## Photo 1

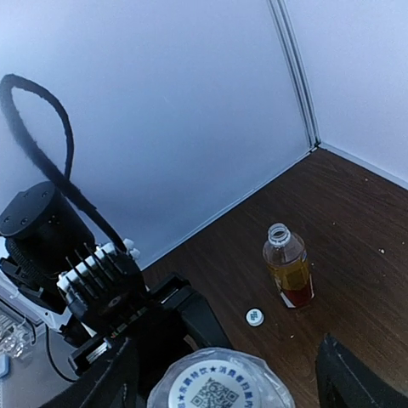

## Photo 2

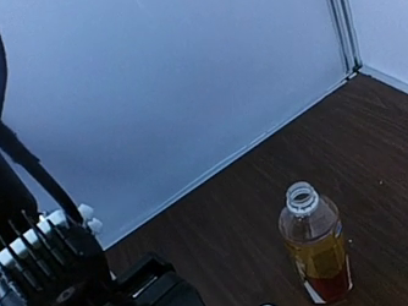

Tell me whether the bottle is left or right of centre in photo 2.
right
